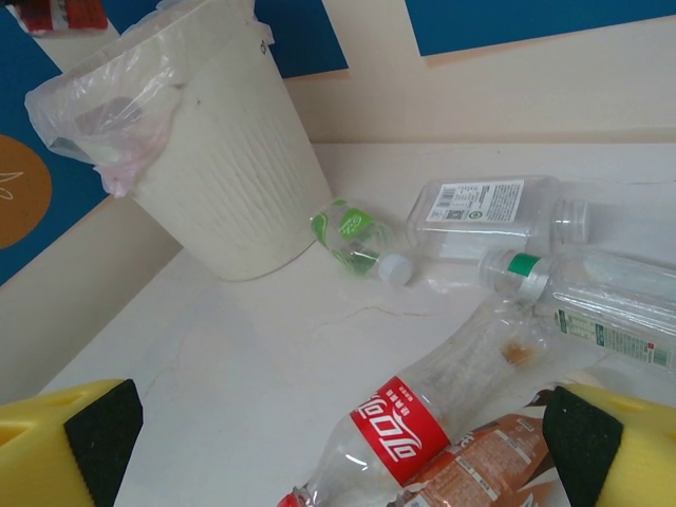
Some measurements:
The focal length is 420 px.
Is the red-labelled bottle at (401,433) more remote from the camera than the point at (380,78)? No
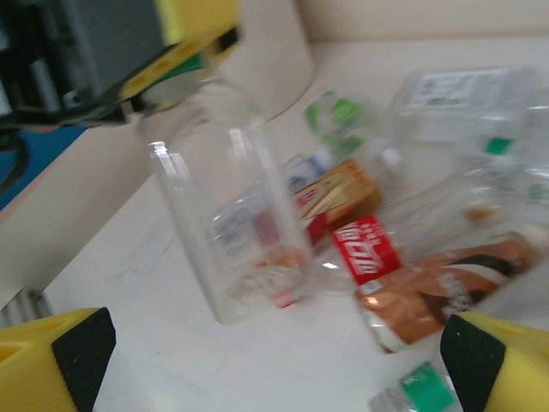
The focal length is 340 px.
Is the point at (547,148) more remote from the camera than the point at (34,324)? Yes
